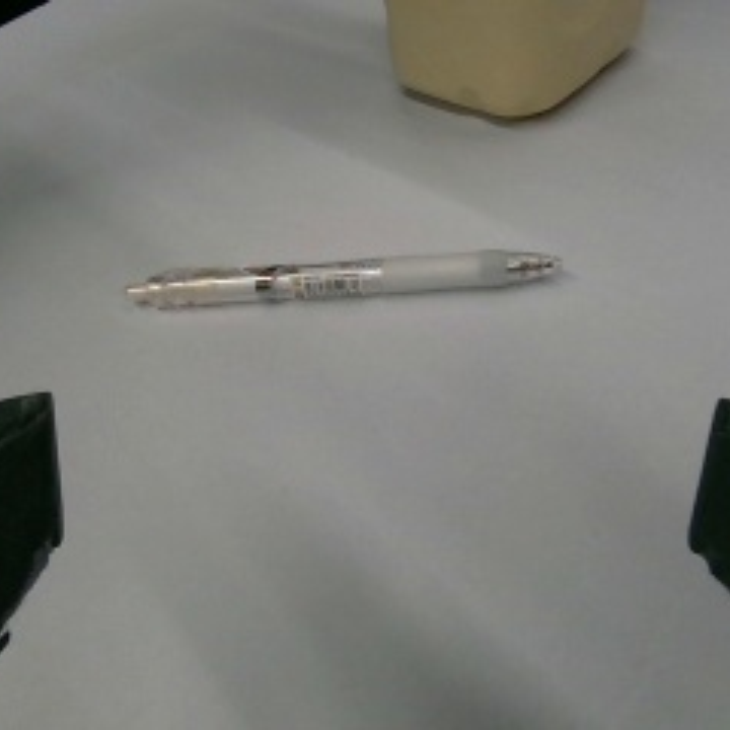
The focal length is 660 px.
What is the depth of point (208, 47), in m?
0.37
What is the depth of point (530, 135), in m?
0.25
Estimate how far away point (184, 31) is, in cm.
39.3
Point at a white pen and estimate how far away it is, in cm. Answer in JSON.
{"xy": [403, 275], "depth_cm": 21.0}
